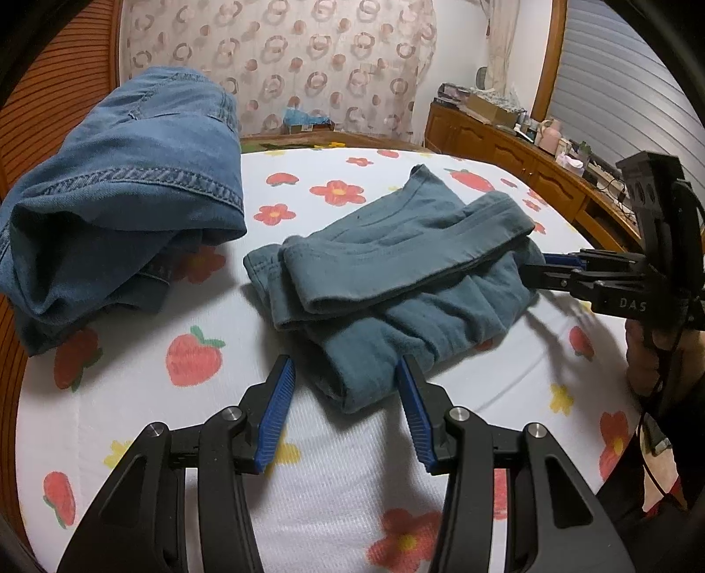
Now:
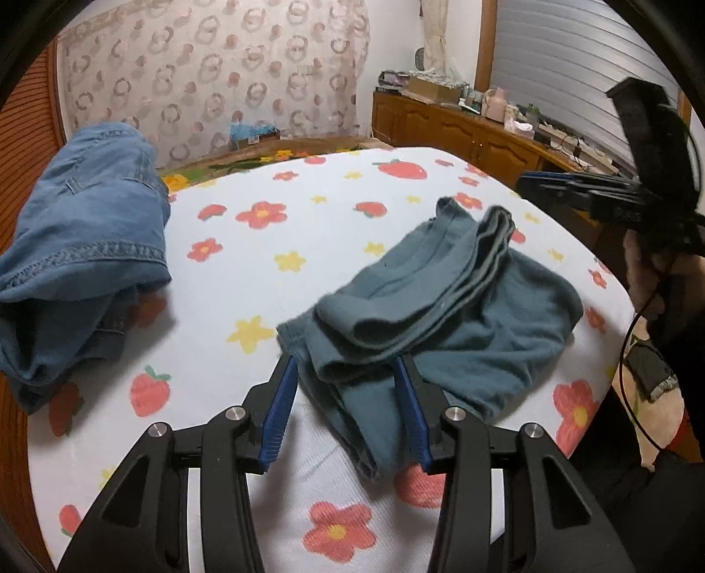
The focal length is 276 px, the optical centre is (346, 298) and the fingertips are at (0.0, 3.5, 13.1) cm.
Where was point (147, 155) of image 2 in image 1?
[231, 102]
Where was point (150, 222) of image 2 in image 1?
[232, 165]
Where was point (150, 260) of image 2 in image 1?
[229, 204]
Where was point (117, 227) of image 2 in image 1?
[197, 157]
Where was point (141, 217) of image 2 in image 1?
[224, 156]
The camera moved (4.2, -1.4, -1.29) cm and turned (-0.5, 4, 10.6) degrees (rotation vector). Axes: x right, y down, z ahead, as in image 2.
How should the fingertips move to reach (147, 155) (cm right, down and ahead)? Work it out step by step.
In image 1: (231, 102)
Lens distortion: noticeable, but triangulation still works here
Corrected for the turn = (231, 102) rotated by (0.5, -4, -10.6) degrees = (171, 118)
Disparity in y = 118 − 155 = -37 px
Pixels from centre = 118 − 298 = -180 px
Depth = (focal length × move down − pixels from centre × move ahead) / disparity = (276 × (-1.4) − (-180) × (-1.29)) / (-37) = (-386.4 − 232.2) / (-37) = -618.6 / (-37) = 16.7 cm
Right of the camera ≈ -17.1 cm
Down from the camera ≈ -12.3 cm
Offset = (right, down, depth) − fingertips = (-17.1, -12.3, 16.7) − (0.0, 3.5, 13.1) = (-17.1, -15.8, 3.6) cm
Would the fingertips close on that exact spot? no
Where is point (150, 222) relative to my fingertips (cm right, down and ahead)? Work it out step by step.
In image 1: (232, 165)
Lens distortion: noticeable, but triangulation still works here
Corrected for the turn = (232, 165) rotated by (0.5, -4, -10.6) degrees = (184, 183)
Disparity in y = 183 − 222 = -39 px
Pixels from centre = 183 − 298 = -115 px
Depth = (focal length × move down − pixels from centre × move ahead) / disparity = (276 × (-1.4) − (-115) × (-1.29)) / (-39) = (-386.4 − 148.35) / (-39) = -534.75 / (-39) = 13.7 cm
Right of the camera ≈ -12.4 cm
Down from the camera ≈ -4.8 cm
Offset = (right, down, depth) − fingertips = (-12.4, -4.8, 13.7) − (0.0, 3.5, 13.1) = (-12.4, -8.3, 0.6) cm
Would the fingertips close on that exact spot? no
